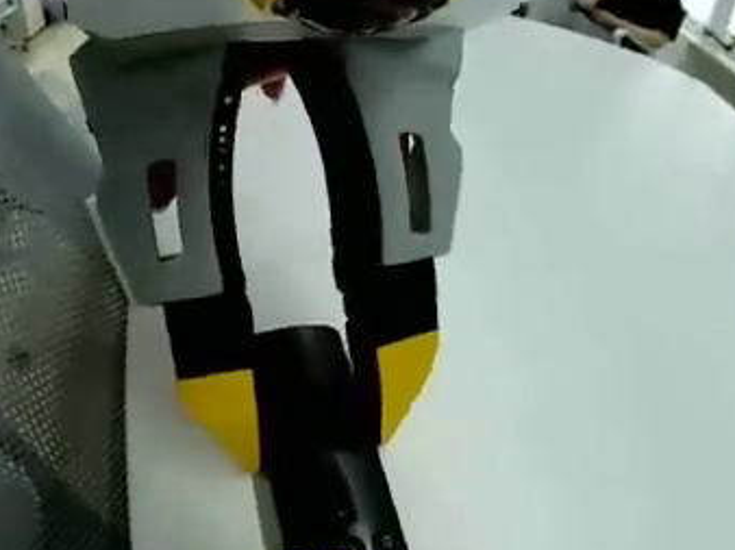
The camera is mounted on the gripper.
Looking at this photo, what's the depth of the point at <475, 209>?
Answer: It's about 26.7 cm away.
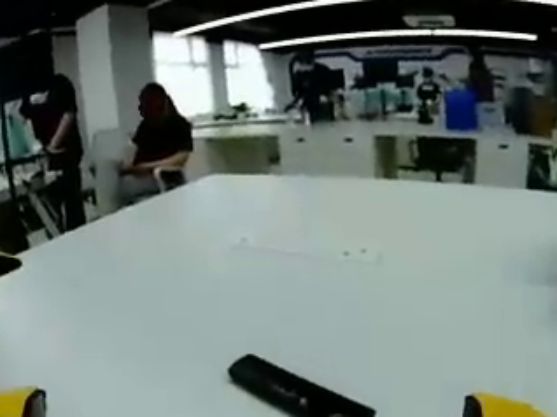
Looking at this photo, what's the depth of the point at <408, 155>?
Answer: It's about 318.8 cm away.
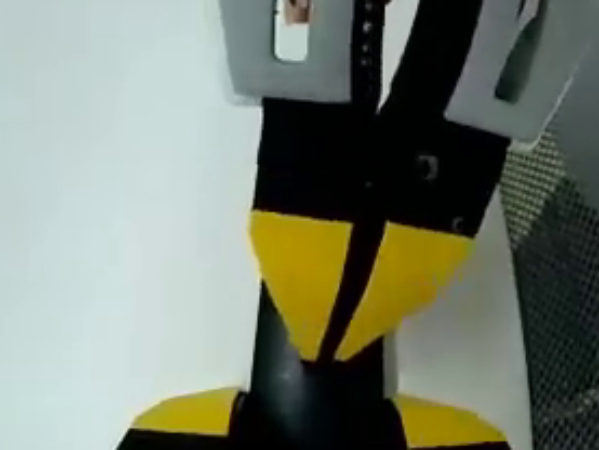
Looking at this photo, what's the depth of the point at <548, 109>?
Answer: It's about 9.1 cm away.
